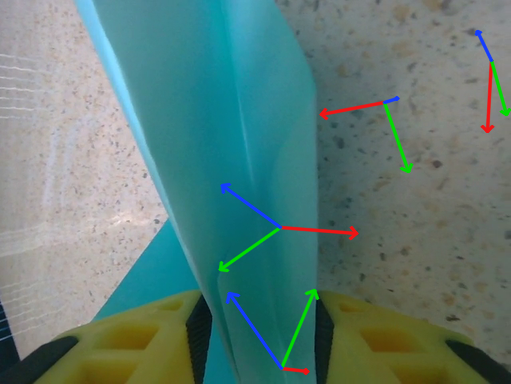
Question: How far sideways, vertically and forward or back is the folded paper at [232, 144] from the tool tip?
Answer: To land the fingertips on the folded paper at [232, 144], translate the gripper 0.8 cm left, 4.5 cm up and 1.5 cm forward.

